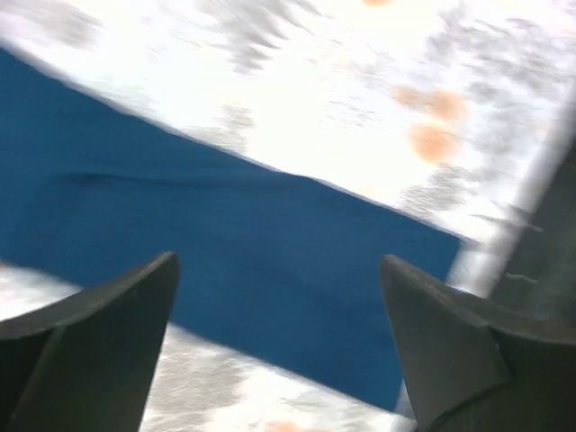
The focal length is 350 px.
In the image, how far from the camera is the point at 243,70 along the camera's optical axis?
333 millimetres

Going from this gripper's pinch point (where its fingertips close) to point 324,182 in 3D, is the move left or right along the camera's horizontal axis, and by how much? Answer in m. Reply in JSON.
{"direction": "right", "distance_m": 0.043}

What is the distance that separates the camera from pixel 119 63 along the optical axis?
331 mm

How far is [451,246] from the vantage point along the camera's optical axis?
34.3cm

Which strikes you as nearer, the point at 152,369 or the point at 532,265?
the point at 152,369

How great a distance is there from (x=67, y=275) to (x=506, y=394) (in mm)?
363

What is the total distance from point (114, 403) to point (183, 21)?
0.338 m

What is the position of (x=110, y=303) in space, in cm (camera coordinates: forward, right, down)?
(9.2, -4.5, 2.2)

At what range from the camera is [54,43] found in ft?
1.079

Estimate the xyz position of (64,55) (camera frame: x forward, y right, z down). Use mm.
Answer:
(329, -205, -155)

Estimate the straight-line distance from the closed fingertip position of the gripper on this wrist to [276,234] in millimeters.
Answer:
183

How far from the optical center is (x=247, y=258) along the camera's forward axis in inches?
13.11

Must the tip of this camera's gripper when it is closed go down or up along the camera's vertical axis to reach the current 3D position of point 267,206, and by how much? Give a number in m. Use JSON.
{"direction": "up", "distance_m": 0.030}

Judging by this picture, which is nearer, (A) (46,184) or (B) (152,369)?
(B) (152,369)

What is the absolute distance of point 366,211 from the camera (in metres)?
0.339

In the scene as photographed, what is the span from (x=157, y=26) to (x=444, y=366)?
36.2cm

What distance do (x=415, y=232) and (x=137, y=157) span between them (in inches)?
10.77

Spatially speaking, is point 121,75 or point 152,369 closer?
point 152,369

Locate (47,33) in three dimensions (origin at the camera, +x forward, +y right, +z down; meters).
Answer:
(0.328, -0.220, -0.175)

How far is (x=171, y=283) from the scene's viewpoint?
0.476 ft

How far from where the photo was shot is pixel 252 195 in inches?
13.02

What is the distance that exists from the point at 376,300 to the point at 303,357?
0.090 m

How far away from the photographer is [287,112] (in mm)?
336

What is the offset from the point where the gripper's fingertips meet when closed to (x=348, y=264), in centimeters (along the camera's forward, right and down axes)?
(18.9, 6.6, 2.5)

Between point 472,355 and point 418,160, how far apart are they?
29.0 centimetres
